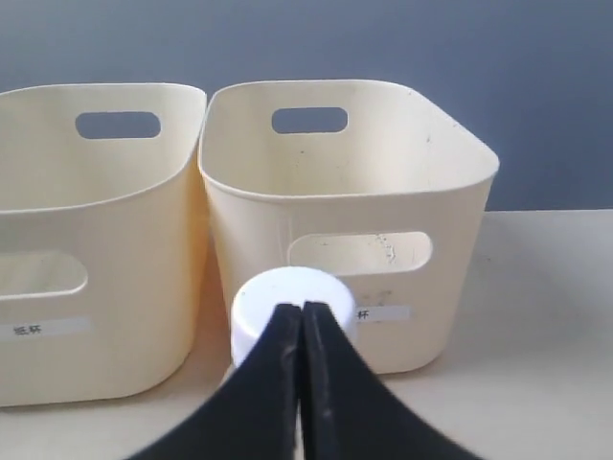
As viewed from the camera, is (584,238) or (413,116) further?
(584,238)

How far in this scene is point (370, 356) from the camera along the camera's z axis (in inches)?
11.79

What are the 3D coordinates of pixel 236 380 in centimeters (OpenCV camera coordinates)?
(-1.2, 2.9, 8.0)

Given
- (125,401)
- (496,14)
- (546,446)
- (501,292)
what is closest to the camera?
(546,446)

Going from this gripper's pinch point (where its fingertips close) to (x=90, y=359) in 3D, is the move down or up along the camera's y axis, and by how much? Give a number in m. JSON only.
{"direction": "down", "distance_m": 0.054}

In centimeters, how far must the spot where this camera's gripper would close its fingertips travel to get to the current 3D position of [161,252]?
16.2

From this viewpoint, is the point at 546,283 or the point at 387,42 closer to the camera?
the point at 546,283

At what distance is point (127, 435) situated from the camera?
27.8 centimetres

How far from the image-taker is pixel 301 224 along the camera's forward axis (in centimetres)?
24.0

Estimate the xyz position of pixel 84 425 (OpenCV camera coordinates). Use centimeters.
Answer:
(-13.1, 12.8, 28.3)

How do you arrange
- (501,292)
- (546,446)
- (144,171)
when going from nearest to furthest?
(546,446) → (501,292) → (144,171)

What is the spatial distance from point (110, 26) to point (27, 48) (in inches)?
5.43

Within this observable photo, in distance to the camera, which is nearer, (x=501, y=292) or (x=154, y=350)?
(x=154, y=350)

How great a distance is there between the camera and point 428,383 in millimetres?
310

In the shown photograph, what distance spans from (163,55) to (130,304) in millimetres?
561

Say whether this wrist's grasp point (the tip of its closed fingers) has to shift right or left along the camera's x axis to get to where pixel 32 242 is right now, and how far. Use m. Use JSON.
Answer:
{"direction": "left", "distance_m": 0.129}

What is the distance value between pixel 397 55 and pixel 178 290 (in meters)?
0.566

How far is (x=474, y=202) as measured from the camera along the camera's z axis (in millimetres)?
254

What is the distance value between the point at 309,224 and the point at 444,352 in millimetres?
164

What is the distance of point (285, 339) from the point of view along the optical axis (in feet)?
0.312

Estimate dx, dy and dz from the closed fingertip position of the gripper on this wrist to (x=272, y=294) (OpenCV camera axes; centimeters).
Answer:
(-1.0, -0.5, 2.9)

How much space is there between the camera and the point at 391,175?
44.9 cm

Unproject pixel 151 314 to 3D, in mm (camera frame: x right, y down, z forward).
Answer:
(-89, 61, 274)

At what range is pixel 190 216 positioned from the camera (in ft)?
0.938

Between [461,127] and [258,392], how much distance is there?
11.34 inches

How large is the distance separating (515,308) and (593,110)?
0.536 meters

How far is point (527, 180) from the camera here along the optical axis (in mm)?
818
